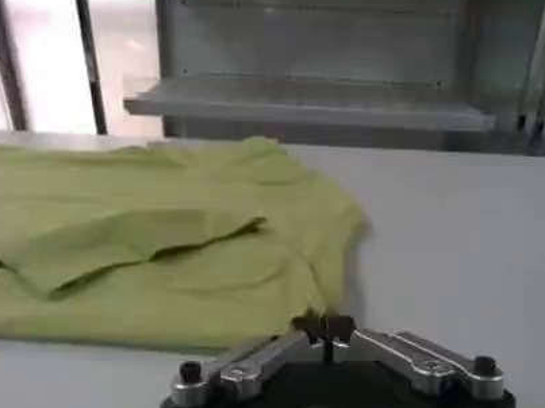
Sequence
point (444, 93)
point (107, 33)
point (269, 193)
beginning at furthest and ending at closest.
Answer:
point (107, 33) → point (444, 93) → point (269, 193)

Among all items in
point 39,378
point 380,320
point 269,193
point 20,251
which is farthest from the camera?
point 269,193

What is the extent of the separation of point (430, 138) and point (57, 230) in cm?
128.5

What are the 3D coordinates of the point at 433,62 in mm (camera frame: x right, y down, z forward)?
(496, -433, 1359)

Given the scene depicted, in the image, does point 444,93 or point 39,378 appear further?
point 444,93

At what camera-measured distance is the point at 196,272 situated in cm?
29.6

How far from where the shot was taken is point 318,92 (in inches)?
48.87

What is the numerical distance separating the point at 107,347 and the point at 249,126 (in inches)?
49.15

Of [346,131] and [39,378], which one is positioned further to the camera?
[346,131]

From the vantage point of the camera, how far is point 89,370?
0.710 feet

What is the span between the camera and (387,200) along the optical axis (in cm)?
41.1

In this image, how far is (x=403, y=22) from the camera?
1327 mm

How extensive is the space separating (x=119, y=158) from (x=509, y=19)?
1157 mm

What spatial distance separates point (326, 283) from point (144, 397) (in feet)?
0.42

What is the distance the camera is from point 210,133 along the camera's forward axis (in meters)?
1.50

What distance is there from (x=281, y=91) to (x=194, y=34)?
37.9cm

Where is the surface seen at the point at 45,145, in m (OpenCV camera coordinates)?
(-0.269, -0.069, 0.561)

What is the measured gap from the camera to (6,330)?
0.24 meters

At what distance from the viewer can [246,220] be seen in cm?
35.5

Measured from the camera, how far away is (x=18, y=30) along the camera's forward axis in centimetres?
173.6

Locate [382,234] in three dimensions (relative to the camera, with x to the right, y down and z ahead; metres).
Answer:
(0.087, 0.024, 0.349)

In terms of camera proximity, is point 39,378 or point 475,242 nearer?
point 39,378

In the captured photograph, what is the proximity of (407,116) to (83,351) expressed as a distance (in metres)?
0.97
